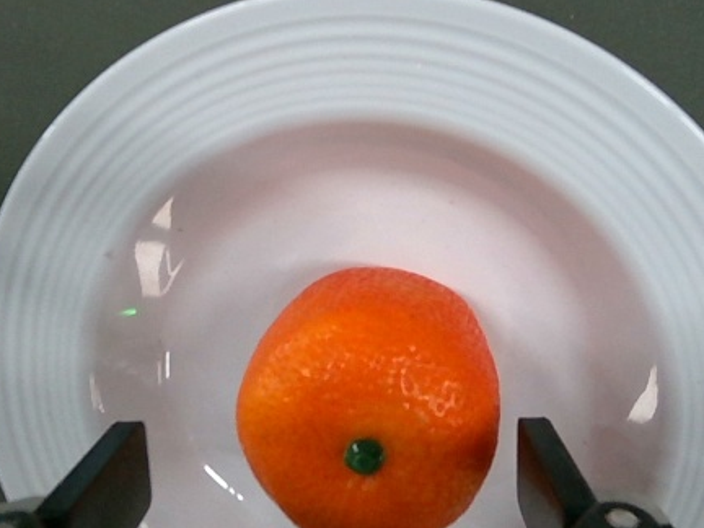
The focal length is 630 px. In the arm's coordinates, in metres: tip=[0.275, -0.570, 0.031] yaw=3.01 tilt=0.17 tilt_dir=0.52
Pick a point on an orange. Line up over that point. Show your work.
Orange: pixel (367, 409)
Going straight down, the gripper lands at: (335, 460)
Offset right in the image ≈ 0.013 m
Offset up in the image ≈ 0.026 m
Image right, in the arm's axes = (cos(yaw), sin(yaw)) = (cos(3.01), sin(3.01)) = (-0.991, 0.131)
Image up, in the arm's axes = (-sin(yaw), cos(yaw)) = (-0.131, -0.991)
Move = offset right × image right + offset up × image up = 0.013 × (-0.991, 0.131) + 0.026 × (-0.131, -0.991) = (-0.016, -0.024) m
New position = tip + move = (0.275, -0.570) + (-0.016, -0.024) = (0.259, -0.594) m
Length of the move = √((-0.016)² + (-0.024)²) = 0.029 m
Lined up to begin with (within 0.02 m)? 0.029 ≥ 0.02, so no
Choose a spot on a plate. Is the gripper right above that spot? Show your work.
Plate: pixel (385, 51)
Going straight down, the gripper lands at: (335, 460)
Offset right in the image ≈ 0.015 m
Offset up in the image ≈ 0.104 m
Image right, in the arm's axes = (cos(yaw), sin(yaw)) = (cos(3.01), sin(3.01)) = (-0.991, 0.131)
Image up, in the arm's axes = (-sin(yaw), cos(yaw)) = (-0.131, -0.991)
Move = offset right × image right + offset up × image up = 0.015 × (-0.991, 0.131) + 0.104 × (-0.131, -0.991) = (-0.028, -0.101) m
New position = tip + move = (0.275, -0.570) + (-0.028, -0.101) = (0.247, -0.671) m
Length of the move = √((-0.028)² + (-0.101)²) = 0.105 m
Lined up (within 0.02 m)? 0.105 ≥ 0.02, so no
